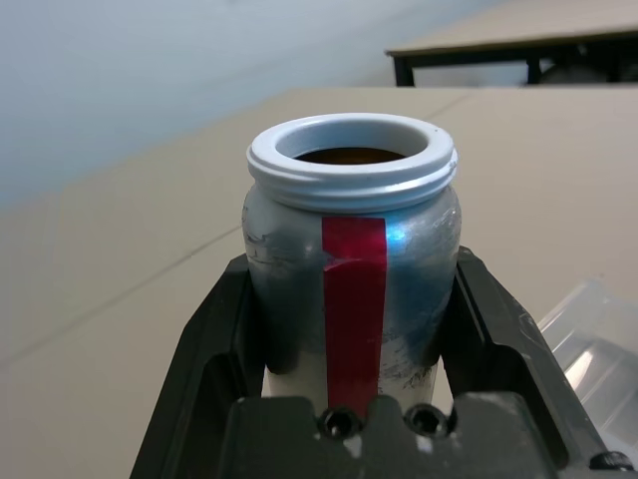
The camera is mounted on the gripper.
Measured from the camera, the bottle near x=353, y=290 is 7.8 centimeters away.
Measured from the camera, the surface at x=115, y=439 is 25.7 centimeters away.
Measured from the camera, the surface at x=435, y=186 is 8.0 centimeters away.
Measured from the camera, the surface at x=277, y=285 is 8.5 centimeters away.
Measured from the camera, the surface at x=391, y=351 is 8.8 centimeters away.
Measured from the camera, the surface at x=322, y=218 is 7.8 centimeters away.
